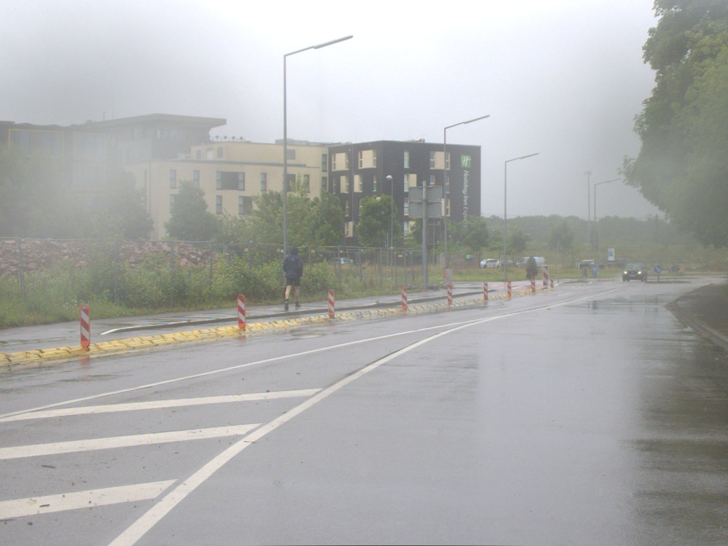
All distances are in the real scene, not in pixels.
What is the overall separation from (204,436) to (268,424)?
105 cm

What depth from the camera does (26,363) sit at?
21838 millimetres

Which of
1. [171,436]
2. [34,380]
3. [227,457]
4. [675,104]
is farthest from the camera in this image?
[675,104]

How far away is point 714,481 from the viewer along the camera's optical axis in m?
10.9

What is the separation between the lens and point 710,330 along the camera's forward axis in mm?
34945

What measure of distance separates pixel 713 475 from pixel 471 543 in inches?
127

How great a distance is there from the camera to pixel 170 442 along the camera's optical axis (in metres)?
12.4

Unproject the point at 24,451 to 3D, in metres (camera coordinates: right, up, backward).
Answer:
(-2.53, -1.32, -11.64)

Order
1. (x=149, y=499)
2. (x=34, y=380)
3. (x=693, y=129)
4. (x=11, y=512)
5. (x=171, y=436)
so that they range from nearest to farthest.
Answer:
(x=11, y=512) < (x=149, y=499) < (x=171, y=436) < (x=34, y=380) < (x=693, y=129)

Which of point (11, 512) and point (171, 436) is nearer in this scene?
point (11, 512)

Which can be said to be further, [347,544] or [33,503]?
[33,503]

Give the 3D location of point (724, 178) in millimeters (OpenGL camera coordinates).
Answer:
(8839, 2308, -38170)

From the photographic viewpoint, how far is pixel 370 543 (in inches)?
325

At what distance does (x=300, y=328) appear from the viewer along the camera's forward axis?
34999mm

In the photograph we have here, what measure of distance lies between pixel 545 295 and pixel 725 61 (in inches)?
1340

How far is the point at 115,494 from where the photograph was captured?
32.1 ft

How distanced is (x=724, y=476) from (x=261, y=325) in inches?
841

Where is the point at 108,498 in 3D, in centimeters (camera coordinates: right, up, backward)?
(-156, -137, -955)

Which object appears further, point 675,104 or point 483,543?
point 675,104

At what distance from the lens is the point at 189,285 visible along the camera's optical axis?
44120 mm

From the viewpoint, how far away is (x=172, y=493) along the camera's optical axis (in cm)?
979

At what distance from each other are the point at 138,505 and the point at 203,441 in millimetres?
3117

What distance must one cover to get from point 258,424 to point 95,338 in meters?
11.1
